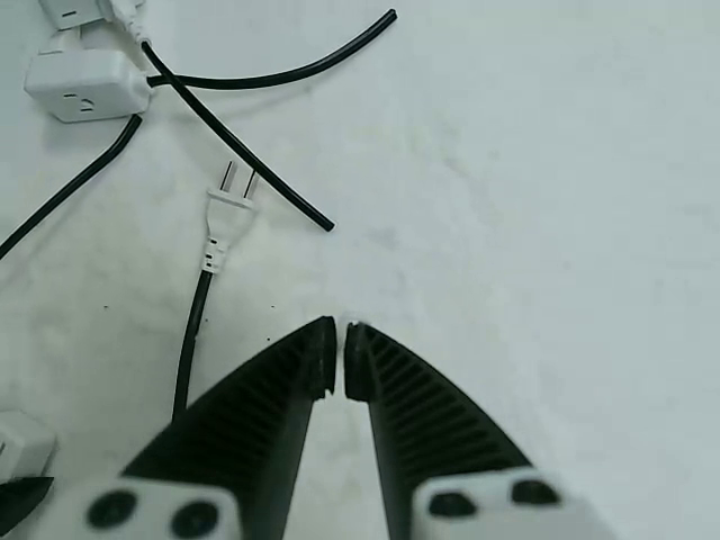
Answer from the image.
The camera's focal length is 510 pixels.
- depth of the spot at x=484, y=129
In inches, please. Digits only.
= 9.1
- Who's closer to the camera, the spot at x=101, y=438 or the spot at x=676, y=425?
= spot at x=676, y=425
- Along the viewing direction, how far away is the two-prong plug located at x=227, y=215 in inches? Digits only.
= 9.3
